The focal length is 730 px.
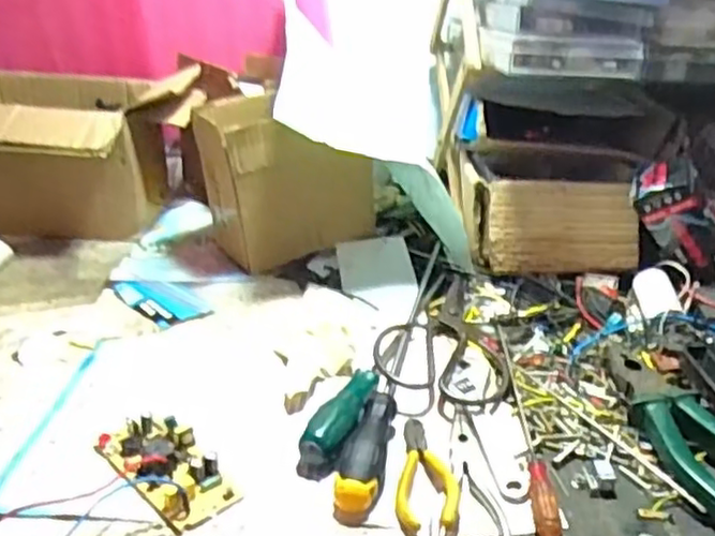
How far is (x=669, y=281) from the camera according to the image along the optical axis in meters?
0.632

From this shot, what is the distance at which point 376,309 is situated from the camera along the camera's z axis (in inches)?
25.39

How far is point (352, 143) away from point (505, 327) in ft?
0.667

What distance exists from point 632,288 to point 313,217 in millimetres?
307

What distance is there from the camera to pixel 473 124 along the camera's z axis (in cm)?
71.5

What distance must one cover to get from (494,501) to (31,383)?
14.04 inches

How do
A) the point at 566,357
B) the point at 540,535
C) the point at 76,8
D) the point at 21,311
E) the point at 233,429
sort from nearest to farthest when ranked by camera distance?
the point at 540,535 → the point at 233,429 → the point at 566,357 → the point at 21,311 → the point at 76,8

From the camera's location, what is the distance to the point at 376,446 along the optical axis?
46.0cm

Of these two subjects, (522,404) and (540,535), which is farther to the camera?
(522,404)

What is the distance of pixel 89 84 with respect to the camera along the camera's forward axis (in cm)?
82.3

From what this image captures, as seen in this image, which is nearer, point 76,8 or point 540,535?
point 540,535

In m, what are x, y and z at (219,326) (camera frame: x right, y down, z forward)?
(-0.119, 0.050, 0.633)

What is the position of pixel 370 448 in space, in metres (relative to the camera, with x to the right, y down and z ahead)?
(0.008, 0.113, 0.456)

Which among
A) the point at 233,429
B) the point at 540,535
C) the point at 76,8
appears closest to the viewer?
the point at 540,535

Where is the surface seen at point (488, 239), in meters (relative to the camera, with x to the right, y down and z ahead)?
(0.121, -0.026, 0.671)

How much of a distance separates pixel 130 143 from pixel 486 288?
0.381 m

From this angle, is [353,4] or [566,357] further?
[353,4]

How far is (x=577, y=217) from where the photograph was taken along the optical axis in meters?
0.663

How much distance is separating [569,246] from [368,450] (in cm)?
31.4

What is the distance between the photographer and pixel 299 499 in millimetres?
450

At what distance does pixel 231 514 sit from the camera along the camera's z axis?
43.7 cm

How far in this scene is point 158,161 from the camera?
833 millimetres

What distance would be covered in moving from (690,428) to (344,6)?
65.1 cm
